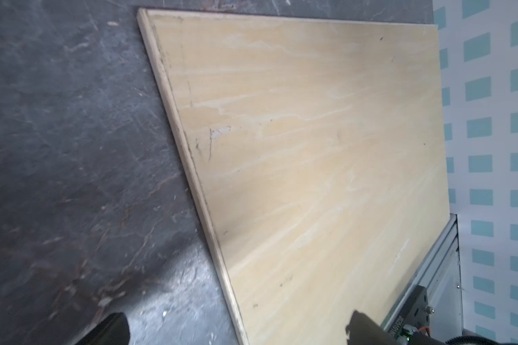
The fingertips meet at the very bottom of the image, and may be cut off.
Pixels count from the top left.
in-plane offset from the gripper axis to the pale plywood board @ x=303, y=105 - right: 5.0 centimeters and up: 6.8 centimeters
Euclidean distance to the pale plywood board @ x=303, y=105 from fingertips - 14.4 centimeters
